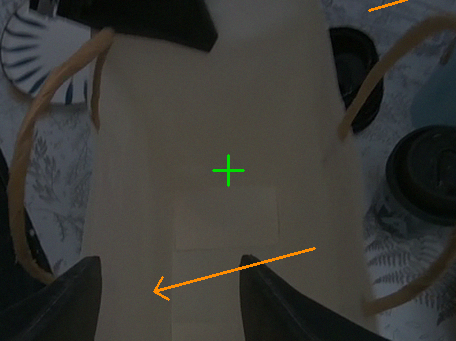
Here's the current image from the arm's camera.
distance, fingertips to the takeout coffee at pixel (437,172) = 31 centimeters
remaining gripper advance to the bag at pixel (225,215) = 19 centimeters
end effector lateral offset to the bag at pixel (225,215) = right 5 centimeters
